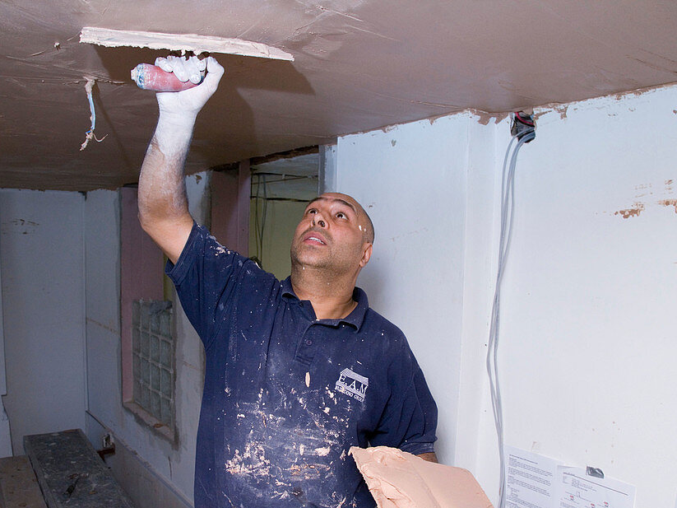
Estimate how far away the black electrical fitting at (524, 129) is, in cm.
144.9
